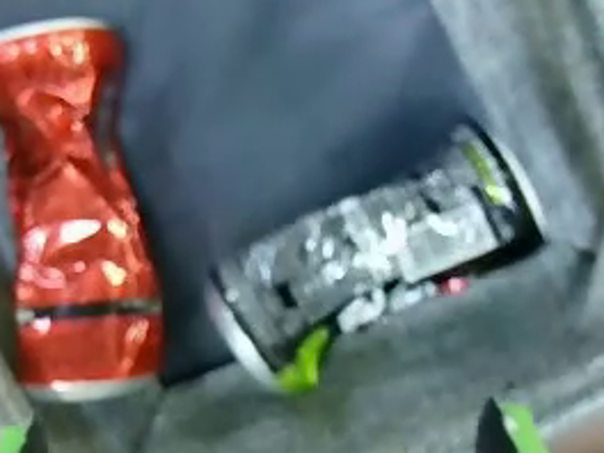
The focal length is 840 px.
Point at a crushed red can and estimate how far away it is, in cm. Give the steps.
Position in the image: (72, 207)
Edge pixels: (12, 217), (136, 201)
Apparent span = sqrt((136 - 12)**2 + (217 - 201)**2) = 125 px
True span ~ 4.2 cm
Depth = focal length * true span / apparent span = 840 * 4.2 / 125 = 28.2 cm
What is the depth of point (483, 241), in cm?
27.2
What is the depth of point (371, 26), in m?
0.293
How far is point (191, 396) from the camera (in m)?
0.321
